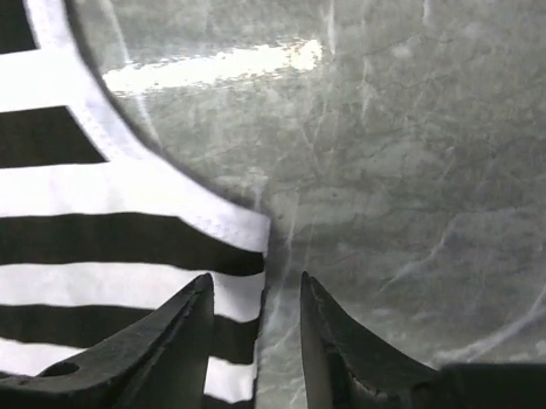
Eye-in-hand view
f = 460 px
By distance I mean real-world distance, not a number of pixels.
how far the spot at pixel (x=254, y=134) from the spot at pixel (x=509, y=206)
My estimate is 7.6 cm.

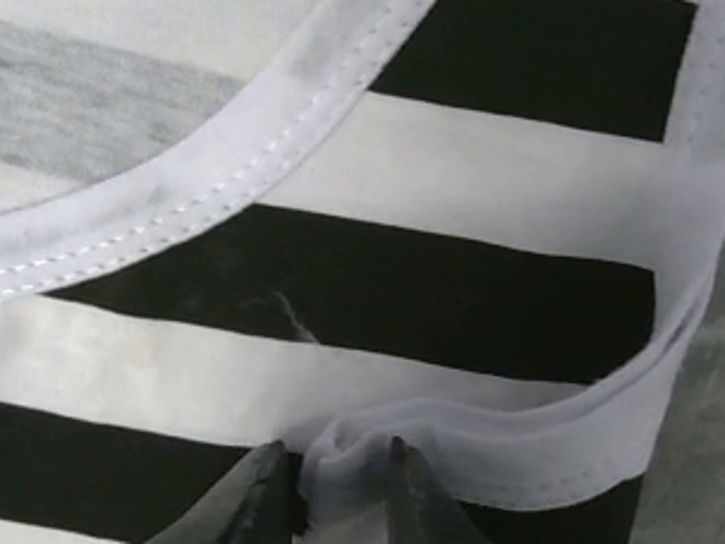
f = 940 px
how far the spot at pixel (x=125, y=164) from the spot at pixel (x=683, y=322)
My estimate is 8.7 cm.

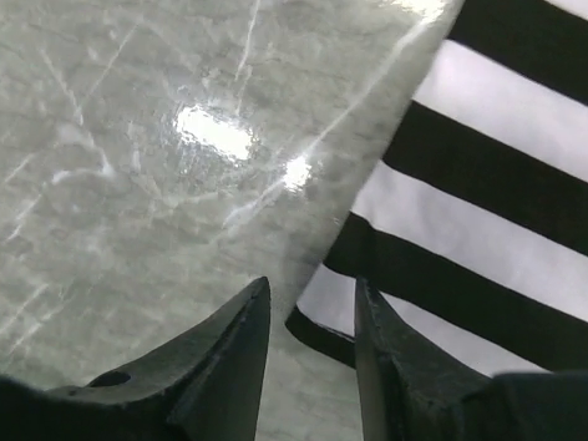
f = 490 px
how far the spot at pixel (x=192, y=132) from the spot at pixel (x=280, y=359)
My estimate is 8.5 cm.

